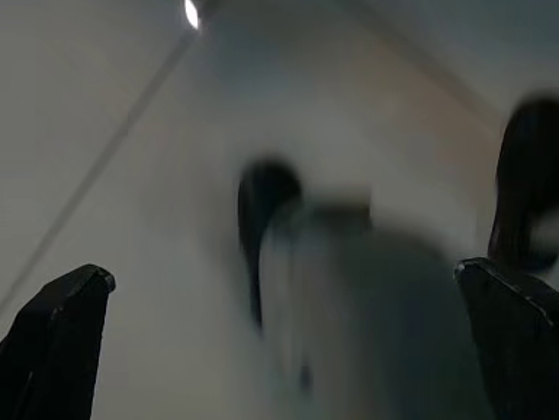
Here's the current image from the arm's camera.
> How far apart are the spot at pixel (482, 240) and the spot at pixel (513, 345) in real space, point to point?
55.7cm
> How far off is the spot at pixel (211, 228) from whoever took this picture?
59.9cm
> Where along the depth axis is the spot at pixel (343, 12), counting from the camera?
58.1cm
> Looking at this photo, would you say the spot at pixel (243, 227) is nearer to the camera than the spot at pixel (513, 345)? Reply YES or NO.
NO
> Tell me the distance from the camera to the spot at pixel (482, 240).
62.7cm
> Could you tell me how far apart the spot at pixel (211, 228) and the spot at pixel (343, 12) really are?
25.0cm
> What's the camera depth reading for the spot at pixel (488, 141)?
62.5cm
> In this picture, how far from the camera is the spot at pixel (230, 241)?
60.1cm
